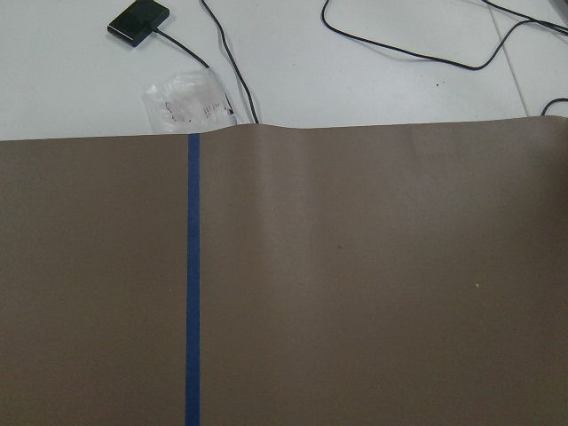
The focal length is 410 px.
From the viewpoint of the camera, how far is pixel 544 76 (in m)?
0.552

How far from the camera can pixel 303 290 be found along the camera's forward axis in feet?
1.065

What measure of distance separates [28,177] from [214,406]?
24.3 cm

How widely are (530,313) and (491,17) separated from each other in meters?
0.454

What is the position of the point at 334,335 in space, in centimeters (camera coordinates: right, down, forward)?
(3.8, 9.2, 31.4)

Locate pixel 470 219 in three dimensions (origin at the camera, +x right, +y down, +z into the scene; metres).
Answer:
(0.161, 0.004, 0.355)

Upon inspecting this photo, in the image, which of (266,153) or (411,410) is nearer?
(411,410)

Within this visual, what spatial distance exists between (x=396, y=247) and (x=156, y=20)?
430mm

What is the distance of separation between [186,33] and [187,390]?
1.462 ft

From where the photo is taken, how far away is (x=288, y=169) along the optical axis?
36.2 cm

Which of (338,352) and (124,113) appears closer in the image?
(338,352)

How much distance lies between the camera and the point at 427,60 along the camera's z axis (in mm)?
551

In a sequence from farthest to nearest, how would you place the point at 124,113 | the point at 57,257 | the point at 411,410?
the point at 124,113, the point at 57,257, the point at 411,410

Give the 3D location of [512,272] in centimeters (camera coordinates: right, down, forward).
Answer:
(18.8, 4.8, 33.9)

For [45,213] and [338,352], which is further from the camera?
[45,213]

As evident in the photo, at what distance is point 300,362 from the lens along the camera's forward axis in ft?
1.001

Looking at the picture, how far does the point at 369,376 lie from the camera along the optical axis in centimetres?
30.5

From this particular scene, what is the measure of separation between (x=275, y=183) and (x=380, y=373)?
0.567 ft

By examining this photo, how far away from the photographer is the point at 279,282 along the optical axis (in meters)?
0.326

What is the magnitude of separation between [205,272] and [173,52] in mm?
335

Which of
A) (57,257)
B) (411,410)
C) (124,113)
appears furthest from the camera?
(124,113)

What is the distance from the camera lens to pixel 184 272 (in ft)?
1.065

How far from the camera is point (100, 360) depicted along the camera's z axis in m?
0.299
